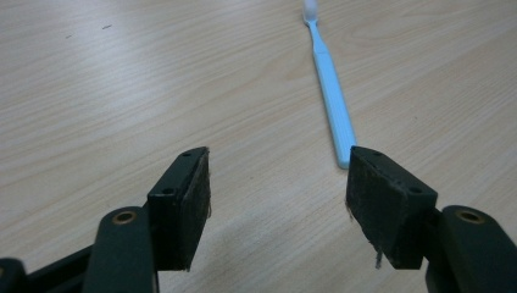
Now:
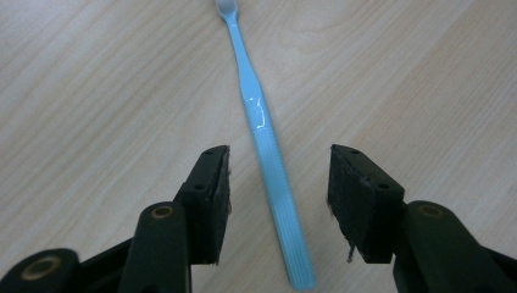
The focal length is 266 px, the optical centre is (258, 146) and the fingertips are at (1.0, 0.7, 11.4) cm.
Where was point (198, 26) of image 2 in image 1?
[289, 25]
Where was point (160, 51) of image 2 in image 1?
[261, 31]
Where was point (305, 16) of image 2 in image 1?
[363, 31]
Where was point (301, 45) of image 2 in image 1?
[358, 43]
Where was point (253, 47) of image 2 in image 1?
[324, 38]
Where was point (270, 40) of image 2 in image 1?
[336, 38]
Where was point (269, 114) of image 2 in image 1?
[332, 65]
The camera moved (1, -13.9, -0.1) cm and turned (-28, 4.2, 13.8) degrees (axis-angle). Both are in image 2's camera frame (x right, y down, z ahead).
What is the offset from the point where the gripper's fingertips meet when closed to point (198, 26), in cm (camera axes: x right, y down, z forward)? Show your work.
In image 1: (289, 25)
Lens distortion: small
Corrected for the turn = (289, 25) rotated by (28, -4.2, -13.8) degrees = (214, -202)
Shift in y = -202 − 26 = -228 px
Pixels from centre = -202 − 146 = -348 px
Depth = (focal length × move down − pixels from centre × move ahead) / shift = (266 × (-13.9) − (-348) × (-0.1)) / (-228) = (-3697.4 − 34.8) / (-228) = -3732.2 / (-228) = 16.4 cm
Right of the camera = (x − centre x) × depth / focal length = (198 − 258) × 16.4 / 266 = -3.7 cm
Down from the camera = (y − centre y) × depth / focal length = (26 − 146) × 16.4 / 266 = -7.4 cm
From the fingertips = (right, down, depth) − fingertips = (-3.7, -7.4, 16.4) − (1.0, 0.7, 11.4) = (-4.7, -8.1, 5.0) cm
Between the fingers? no
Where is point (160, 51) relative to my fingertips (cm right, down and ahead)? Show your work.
In image 1: (261, 31)
Lens distortion: small
Corrected for the turn = (261, 31) rotated by (28, -4.2, -13.8) degrees = (176, -180)
Shift in y = -180 − 51 = -231 px
Pixels from centre = -180 − 146 = -326 px
Depth = (focal length × move down − pixels from centre × move ahead) / shift = (266 × (-13.9) − (-326) × (-0.1)) / (-231) = (-3697.4 − 32.6) / (-231) = -3730 / (-231) = 16.1 cm
Right of the camera = (x − centre x) × depth / focal length = (160 − 258) × 16.1 / 266 = -5.9 cm
Down from the camera = (y − centre y) × depth / focal length = (51 − 146) × 16.1 / 266 = -5.8 cm
From the fingertips = (right, down, depth) − fingertips = (-5.9, -5.8, 16.1) − (1.0, 0.7, 11.4) = (-6.9, -6.5, 4.7) cm
Between the fingers? no
